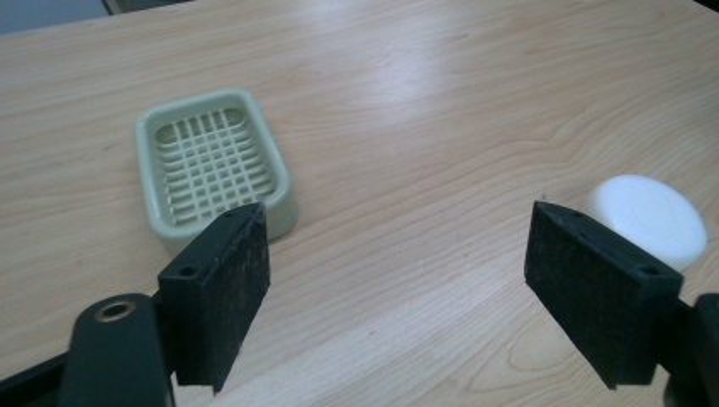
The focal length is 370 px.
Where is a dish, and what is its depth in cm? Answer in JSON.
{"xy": [212, 167], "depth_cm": 25.4}
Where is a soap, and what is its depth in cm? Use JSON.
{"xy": [650, 217], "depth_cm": 21.5}
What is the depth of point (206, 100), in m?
0.273
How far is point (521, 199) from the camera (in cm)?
26.6
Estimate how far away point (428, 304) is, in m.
0.218
